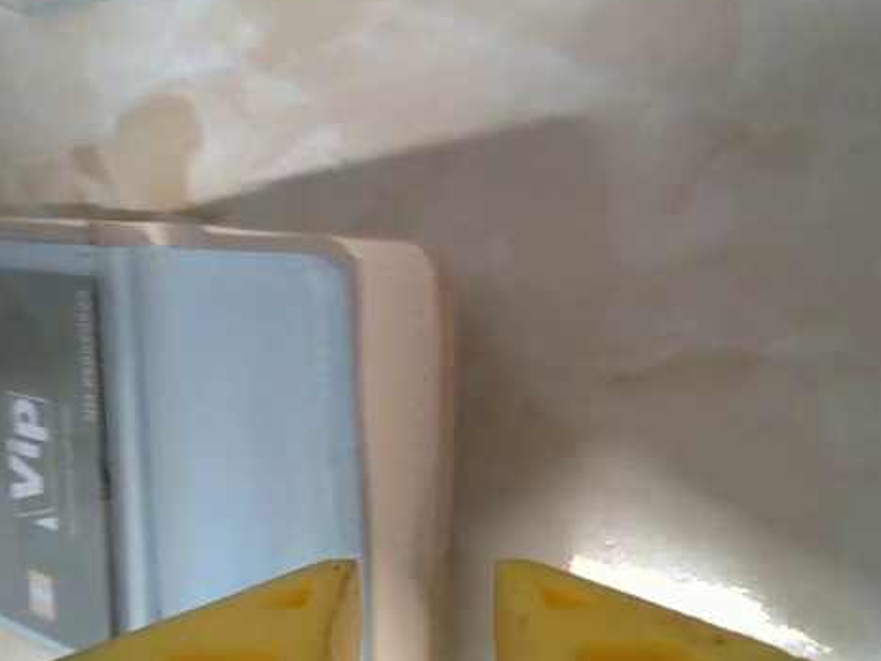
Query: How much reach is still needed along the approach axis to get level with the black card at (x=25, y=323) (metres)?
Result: 0.072
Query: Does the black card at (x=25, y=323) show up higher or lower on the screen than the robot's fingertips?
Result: higher
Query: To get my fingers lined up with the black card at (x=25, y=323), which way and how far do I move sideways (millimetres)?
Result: 84 to the left
